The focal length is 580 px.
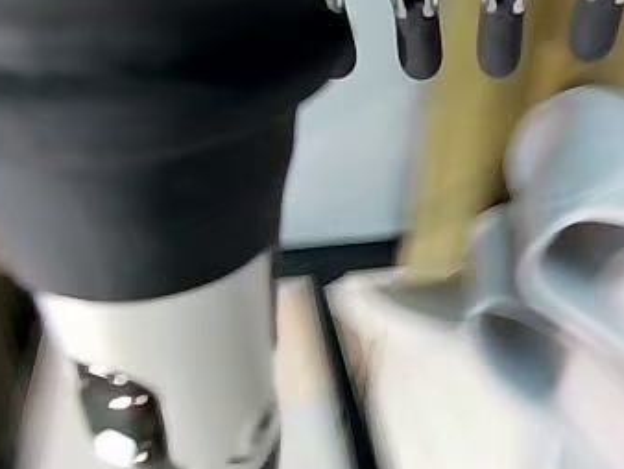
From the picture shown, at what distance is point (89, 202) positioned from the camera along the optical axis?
53 millimetres

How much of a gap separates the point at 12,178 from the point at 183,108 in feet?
0.052

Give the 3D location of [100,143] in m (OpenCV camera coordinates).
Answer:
(-0.017, -0.008, 0.050)

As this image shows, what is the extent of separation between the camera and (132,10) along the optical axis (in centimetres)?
4.5

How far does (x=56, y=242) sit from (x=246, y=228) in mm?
17

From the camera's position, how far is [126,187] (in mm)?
53

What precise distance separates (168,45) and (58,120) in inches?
0.41

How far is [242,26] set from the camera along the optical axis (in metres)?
0.051

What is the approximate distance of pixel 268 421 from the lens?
78mm

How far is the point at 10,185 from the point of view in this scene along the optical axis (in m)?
0.054

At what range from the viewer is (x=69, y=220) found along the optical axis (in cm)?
5.5

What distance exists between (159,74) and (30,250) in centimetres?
2.1

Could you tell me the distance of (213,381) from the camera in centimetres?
6.8

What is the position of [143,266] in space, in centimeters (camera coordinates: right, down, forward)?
(-1.6, 0.3, 5.8)

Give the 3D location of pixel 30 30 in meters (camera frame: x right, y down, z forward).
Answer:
(-0.021, -0.016, 0.047)

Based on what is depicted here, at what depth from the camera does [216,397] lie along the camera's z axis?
0.069 metres
